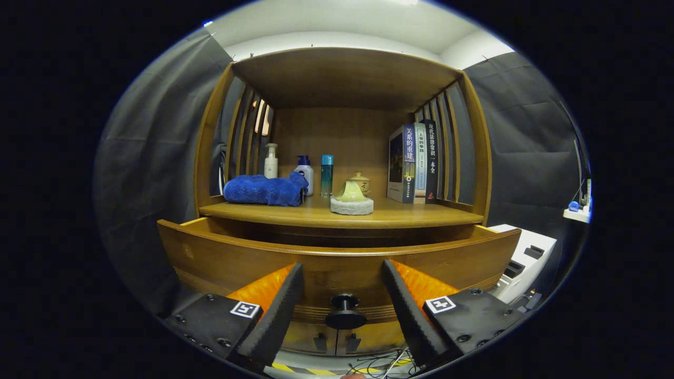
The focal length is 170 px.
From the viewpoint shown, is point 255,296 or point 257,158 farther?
point 257,158

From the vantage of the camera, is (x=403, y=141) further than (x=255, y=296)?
Yes

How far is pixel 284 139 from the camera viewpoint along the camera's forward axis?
602 millimetres

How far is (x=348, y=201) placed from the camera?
0.975 feet

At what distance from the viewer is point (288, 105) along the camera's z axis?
56.1 centimetres

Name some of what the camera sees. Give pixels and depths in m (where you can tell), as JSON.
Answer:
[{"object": "blue cap", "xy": [303, 160], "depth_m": 0.559}, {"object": "drawer knob", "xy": [344, 310]}, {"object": "countertop", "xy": [340, 219], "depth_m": 0.250}, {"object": "slim teal bottle", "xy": [326, 176], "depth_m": 0.554}, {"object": "small yellow-green teapot", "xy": [352, 192], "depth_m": 0.316}, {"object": "white machine", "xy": [524, 261]}]

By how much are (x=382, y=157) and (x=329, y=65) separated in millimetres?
404

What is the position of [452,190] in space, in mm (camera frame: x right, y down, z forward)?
(286, -2, 373)

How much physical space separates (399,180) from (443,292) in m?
0.412

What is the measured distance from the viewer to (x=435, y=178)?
0.419 m

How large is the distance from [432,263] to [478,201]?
0.217 metres

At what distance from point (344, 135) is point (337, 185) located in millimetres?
213

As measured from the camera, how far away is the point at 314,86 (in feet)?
1.423

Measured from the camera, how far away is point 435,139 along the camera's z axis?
0.405m

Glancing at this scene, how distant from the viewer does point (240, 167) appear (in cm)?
41.8

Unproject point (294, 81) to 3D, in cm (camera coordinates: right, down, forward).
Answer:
(-14.3, -37.9, 39.4)

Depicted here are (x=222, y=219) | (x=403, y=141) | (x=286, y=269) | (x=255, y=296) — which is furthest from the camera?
(x=403, y=141)

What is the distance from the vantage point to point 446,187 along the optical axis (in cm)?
39.1
